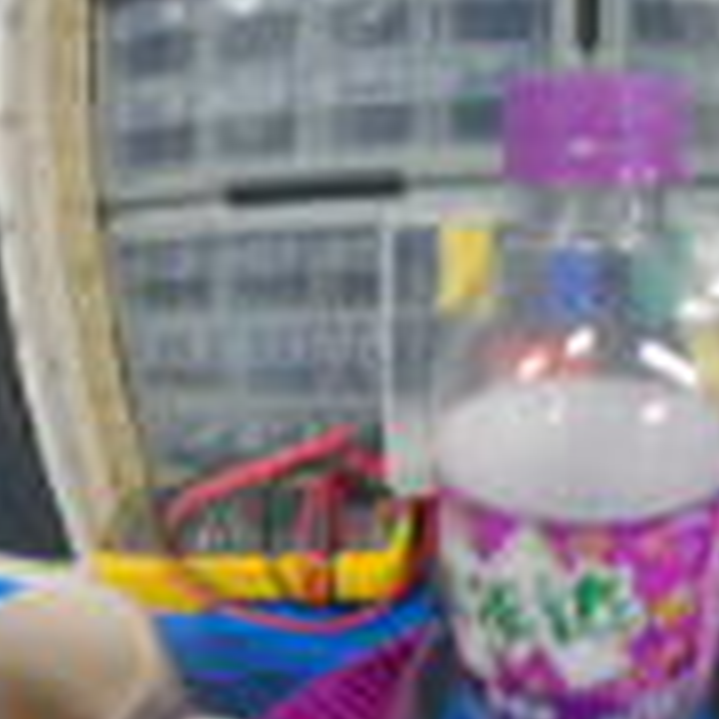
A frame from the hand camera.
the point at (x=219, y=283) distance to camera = 392 mm.
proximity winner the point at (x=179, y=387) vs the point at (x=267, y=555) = The point at (x=267, y=555).
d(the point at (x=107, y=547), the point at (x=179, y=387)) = 110 mm.
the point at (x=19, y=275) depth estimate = 308 mm.
